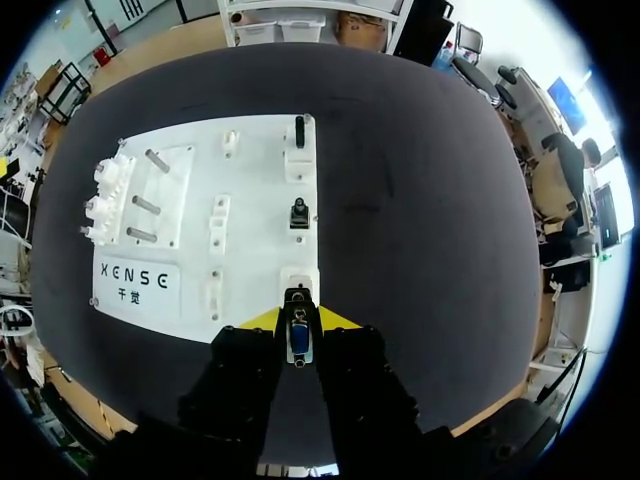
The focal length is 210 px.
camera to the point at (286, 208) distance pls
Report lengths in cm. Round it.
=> 20 centimeters
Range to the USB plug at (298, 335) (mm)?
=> 99 millimeters
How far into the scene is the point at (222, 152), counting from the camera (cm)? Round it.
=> 21 centimeters
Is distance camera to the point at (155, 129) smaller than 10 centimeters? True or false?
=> false
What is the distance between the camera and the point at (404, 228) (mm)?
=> 213 millimeters
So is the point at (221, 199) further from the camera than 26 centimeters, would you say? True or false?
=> false
